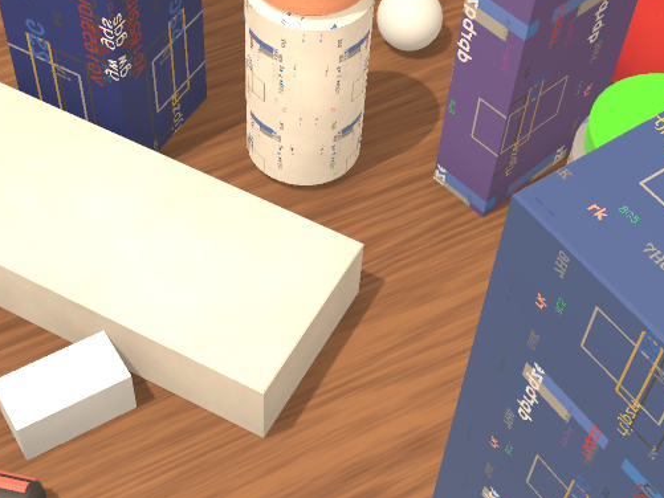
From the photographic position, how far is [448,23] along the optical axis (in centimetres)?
72.3

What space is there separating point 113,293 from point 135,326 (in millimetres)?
22

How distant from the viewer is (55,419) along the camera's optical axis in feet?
1.680

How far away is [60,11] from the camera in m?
0.555

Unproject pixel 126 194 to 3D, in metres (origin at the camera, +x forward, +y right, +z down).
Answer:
(0.570, -0.101, -0.027)

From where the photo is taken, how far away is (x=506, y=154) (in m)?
0.593

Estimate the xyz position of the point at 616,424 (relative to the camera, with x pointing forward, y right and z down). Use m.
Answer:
(0.266, 0.067, 0.041)

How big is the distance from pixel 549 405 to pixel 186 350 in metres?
0.257

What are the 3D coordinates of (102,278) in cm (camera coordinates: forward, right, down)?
(53.7, -10.7, 1.4)

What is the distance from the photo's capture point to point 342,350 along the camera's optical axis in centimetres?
56.8

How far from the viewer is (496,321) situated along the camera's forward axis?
292 millimetres

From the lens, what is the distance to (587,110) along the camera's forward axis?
636mm

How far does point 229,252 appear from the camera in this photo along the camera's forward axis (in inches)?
21.67

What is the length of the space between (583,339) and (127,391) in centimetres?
31.1

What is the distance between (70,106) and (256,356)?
0.612 feet

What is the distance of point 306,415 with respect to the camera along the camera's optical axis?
1.788ft
